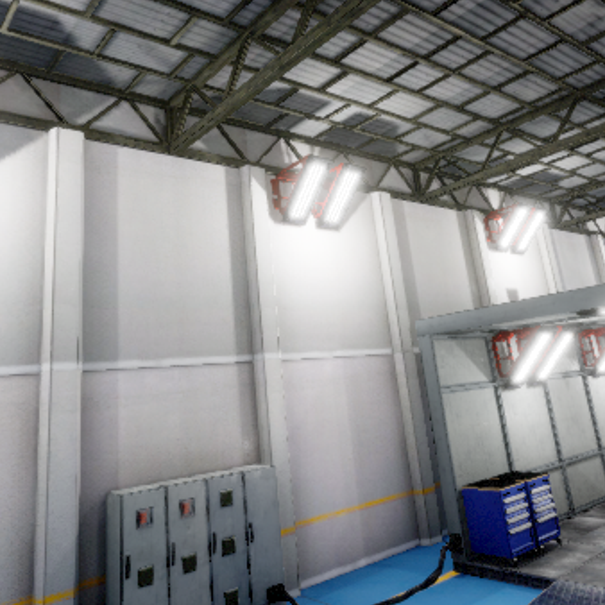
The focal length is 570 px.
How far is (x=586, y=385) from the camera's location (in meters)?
15.4

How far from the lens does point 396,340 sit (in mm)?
13816

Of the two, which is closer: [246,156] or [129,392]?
[129,392]

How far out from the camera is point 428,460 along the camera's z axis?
13659 millimetres

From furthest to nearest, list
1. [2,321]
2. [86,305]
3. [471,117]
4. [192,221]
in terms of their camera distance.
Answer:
[471,117]
[192,221]
[86,305]
[2,321]

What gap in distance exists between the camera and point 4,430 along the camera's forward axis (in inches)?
332

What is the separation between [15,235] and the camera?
882 centimetres

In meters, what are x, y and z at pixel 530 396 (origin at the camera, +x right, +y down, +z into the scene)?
(5.18, 2.00, 13.68)

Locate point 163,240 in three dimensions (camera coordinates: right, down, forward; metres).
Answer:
(-2.57, -1.21, 10.48)

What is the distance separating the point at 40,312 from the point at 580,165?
52.1ft

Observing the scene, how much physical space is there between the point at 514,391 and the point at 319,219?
18.9 feet

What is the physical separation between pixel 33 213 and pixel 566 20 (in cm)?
971

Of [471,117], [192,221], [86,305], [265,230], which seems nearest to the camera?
[86,305]

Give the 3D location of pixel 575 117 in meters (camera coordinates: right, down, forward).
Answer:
(6.75, -4.65, 13.76)

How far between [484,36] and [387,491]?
939 cm

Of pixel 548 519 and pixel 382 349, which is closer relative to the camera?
pixel 548 519

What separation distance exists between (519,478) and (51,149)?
1037 cm

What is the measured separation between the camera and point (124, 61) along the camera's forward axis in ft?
30.9

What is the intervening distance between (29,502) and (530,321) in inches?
360

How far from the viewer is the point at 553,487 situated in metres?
13.5

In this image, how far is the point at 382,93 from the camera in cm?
1157

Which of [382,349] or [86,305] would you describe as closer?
[86,305]

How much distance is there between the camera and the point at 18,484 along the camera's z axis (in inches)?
334
